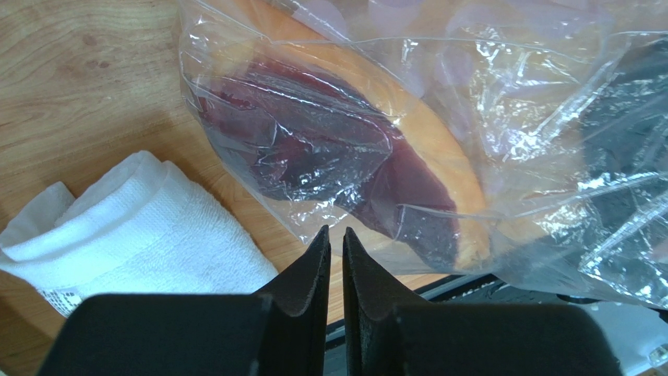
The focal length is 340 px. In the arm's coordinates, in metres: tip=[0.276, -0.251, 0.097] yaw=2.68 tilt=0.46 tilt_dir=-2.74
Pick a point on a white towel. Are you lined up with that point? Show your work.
White towel: pixel (144, 236)
Spot straight below the gripper: (298, 157)
Error right in the picture: about -0.081 m
Error up in the picture: about -0.001 m
Picture right, in the arm's axes = (cos(yaw), sin(yaw)) = (cos(2.68), sin(2.68)) = (-0.895, 0.445)
Picture up, in the arm's axes = (-sin(yaw), cos(yaw)) = (-0.445, -0.895)
Move = error right * picture right + error up * picture up = -0.081 * (-0.895, 0.445) + (-0.001) * (-0.445, -0.895) = (0.073, -0.035) m
New position = tip + move = (0.276, -0.251) + (0.073, -0.035) = (0.349, -0.286) m
Length of the move = sqrt(0.073^2 + (-0.035)^2) = 0.081 m
Lined up (within 0.02 m)? 0.081 >= 0.02, so no
